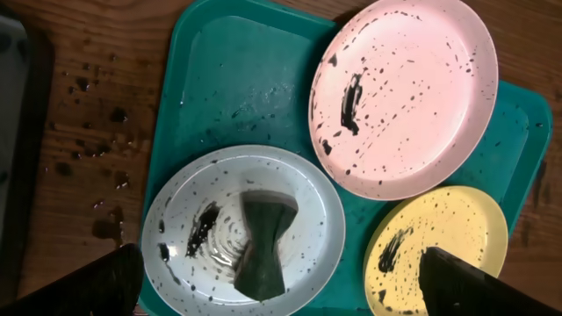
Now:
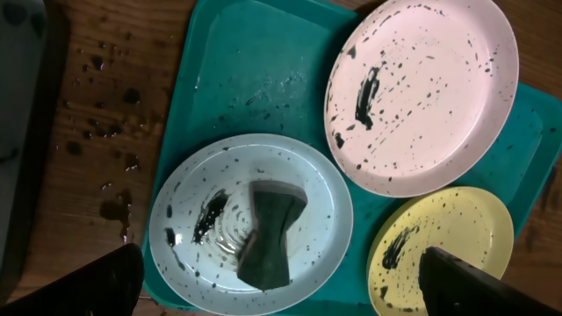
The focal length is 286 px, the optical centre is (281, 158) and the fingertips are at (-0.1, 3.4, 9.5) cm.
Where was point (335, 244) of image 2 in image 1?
[330, 250]
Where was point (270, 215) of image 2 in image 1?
[262, 225]
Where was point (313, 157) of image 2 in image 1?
[302, 165]
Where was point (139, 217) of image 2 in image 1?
[131, 234]
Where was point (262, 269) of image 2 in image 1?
[257, 280]
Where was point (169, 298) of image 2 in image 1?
[165, 313]
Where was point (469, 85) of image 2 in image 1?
[451, 86]
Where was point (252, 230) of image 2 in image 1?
[247, 241]
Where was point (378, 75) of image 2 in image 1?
[360, 82]
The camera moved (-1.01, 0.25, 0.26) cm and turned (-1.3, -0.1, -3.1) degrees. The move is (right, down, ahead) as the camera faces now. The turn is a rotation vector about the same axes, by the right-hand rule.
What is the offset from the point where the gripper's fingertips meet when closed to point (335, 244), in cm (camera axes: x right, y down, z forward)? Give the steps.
In image 1: (330, 250)
Lens distortion: small
With the camera's turn undone = (330, 250) rotated by (1.3, 0.1, 3.1) degrees = (325, 245)
Disparity in x = 325 - 335 = -10 px
Pixels from centre = 325 - 281 = 44 px
Depth = (focal length * move right - pixels from centre * move ahead) / disparity = (286 * (-1.01) - 44 * 0.26) / (-10) = (-288.86 - 11.44) / (-10) = -300.3 / (-10) = 30.0 cm
Right of the camera = (x - centre x) * depth / focal length = (335 - 281) * 30.0 / 286 = 5.7 cm
Down from the camera = (y - centre y) * depth / focal length = (244 - 158) * 30.0 / 286 = 9.0 cm
Offset = (right, down, depth) - fingertips = (5.7, 9.0, 30.0) - (-0.1, 3.4, 9.5) = (5.8, 5.6, 20.5) cm
Would closing now pinch that exact spot? no
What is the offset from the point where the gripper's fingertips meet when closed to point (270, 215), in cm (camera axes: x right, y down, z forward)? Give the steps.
In image 1: (262, 225)
Lens distortion: small
With the camera's turn undone = (262, 225) rotated by (1.3, 0.1, 3.1) degrees = (259, 217)
Disparity in x = 259 - 270 = -11 px
Pixels from centre = 259 - 281 = -22 px
Depth = (focal length * move right - pixels from centre * move ahead) / disparity = (286 * (-1.01) - (-22) * 0.26) / (-11) = (-288.86 - (-5.72)) / (-11) = -283.14 / (-11) = 25.7 cm
Right of the camera = (x - centre x) * depth / focal length = (270 - 281) * 25.7 / 286 = -1.0 cm
Down from the camera = (y - centre y) * depth / focal length = (215 - 158) * 25.7 / 286 = 5.1 cm
Offset = (right, down, depth) - fingertips = (-1.0, 5.1, 25.7) - (-0.1, 3.4, 9.5) = (-0.9, 1.7, 16.2) cm
Would closing now pinch that exact spot? no
